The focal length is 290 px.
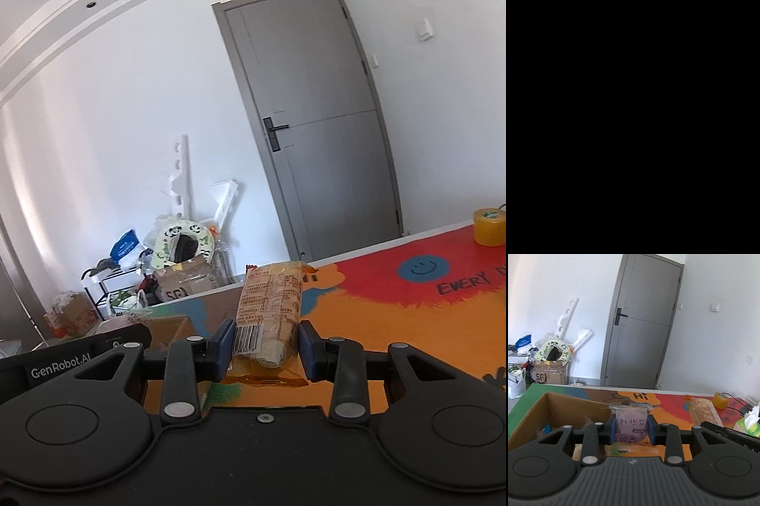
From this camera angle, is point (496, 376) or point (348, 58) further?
point (348, 58)

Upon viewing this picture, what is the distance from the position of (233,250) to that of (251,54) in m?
1.356

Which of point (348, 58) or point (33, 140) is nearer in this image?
point (348, 58)

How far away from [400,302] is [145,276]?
6.188ft

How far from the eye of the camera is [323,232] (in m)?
1.988

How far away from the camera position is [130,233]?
2.027 meters

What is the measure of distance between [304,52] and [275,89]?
32.8cm

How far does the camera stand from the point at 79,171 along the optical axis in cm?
189.3

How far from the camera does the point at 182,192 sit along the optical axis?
1843 mm

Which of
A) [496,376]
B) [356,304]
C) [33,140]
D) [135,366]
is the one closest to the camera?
[135,366]

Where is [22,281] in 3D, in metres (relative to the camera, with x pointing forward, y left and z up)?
(2.072, 2.168, -0.255)

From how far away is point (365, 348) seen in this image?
32.4 centimetres

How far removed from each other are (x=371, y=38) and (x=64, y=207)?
8.300ft

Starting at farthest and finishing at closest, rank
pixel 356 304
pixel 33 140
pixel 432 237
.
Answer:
pixel 33 140, pixel 432 237, pixel 356 304

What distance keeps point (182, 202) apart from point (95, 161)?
0.785 meters

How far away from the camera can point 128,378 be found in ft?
0.223

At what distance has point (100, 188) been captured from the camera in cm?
193.9

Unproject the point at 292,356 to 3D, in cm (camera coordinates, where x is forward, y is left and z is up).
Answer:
(12.8, -1.8, -4.8)

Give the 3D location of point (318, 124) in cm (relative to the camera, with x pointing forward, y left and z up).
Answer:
(171.4, -41.2, 82.9)

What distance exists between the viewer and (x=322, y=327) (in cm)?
39.0

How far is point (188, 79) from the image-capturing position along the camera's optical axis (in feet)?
5.360

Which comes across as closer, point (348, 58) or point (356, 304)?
point (356, 304)

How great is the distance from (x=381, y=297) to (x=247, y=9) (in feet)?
6.498
